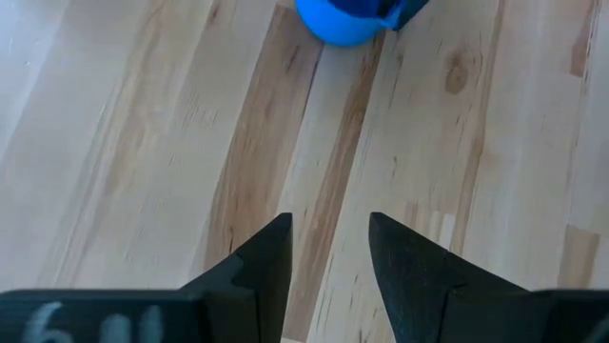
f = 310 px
What is the lateral distance, with direction, from the gripper tips to the blue cup? Right: 16 mm
What's the approach-axis offset to the blue cup from the fingertips? ~132 mm
What vertical jog, in the gripper frame, puts the fingertips in line with the blue cup? Up: 76 mm
